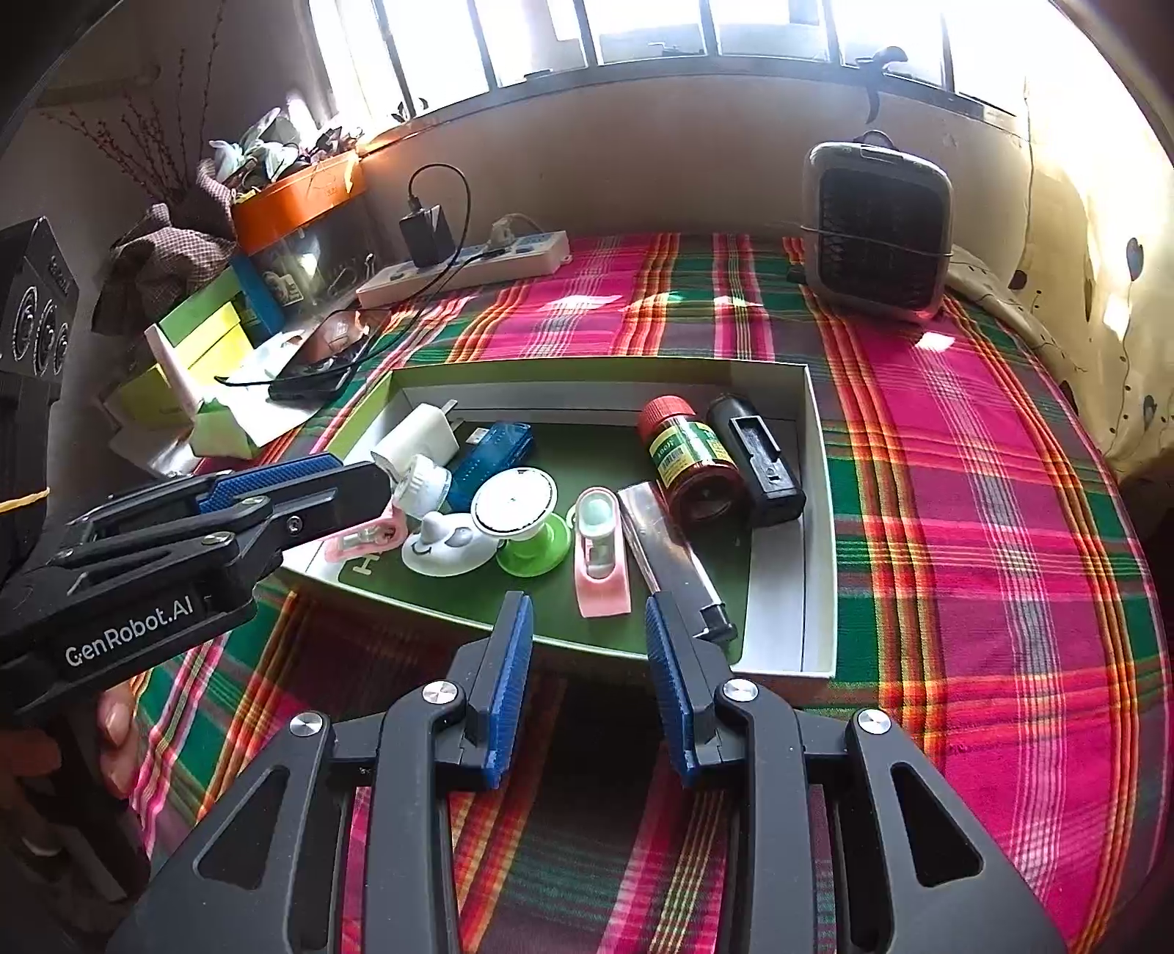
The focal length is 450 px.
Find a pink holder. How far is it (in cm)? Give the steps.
Position in the image: (602, 558)
Opposite edges: (573, 555), (624, 549)
Apparent size = sqrt((624 - 573)^2 + (555 - 549)^2) = 51 px
Actual size ≈ 1.8 cm
Distance from the camera = focal length * actual size / apparent size = 450 * 1.8 / 51 = 15.9 cm
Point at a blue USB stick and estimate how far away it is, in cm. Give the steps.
Position in the image: (496, 456)
Opposite edges: (449, 491), (524, 424)
Apparent size = sqrt((524 - 449)^2 + (491 - 424)^2) = 101 px
Actual size ≈ 5.1 cm
Distance from the camera = focal length * actual size / apparent size = 450 * 5.1 / 101 = 22.7 cm
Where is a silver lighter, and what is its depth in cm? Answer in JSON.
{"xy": [672, 558], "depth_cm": 16.5}
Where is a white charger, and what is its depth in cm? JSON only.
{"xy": [408, 441], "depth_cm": 21.2}
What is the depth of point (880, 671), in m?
0.129
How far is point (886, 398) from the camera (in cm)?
21.9
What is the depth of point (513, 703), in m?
0.085
